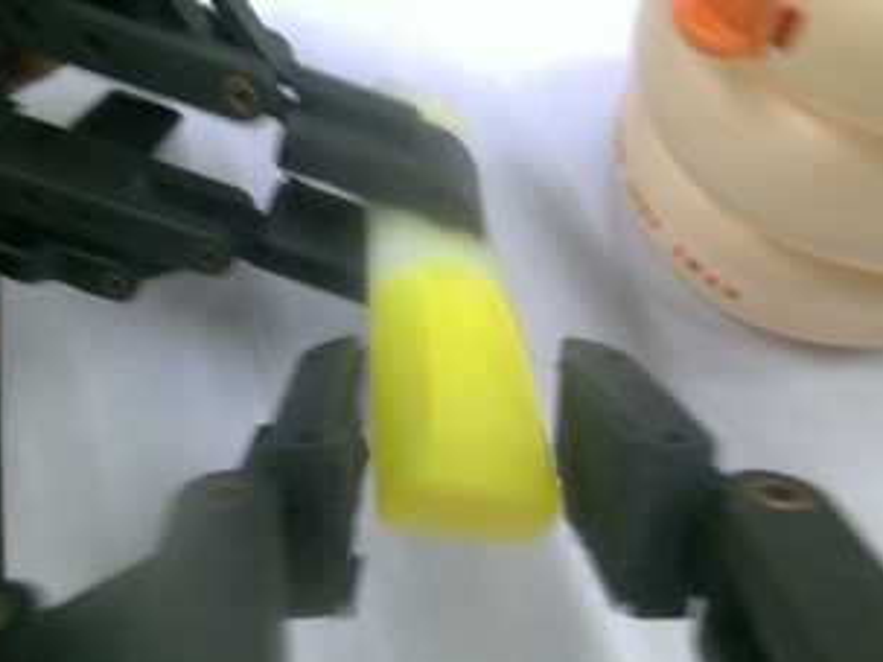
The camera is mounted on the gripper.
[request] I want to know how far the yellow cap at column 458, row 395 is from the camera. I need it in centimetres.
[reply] Depth: 8.2 centimetres.
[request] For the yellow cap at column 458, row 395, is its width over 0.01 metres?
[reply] yep
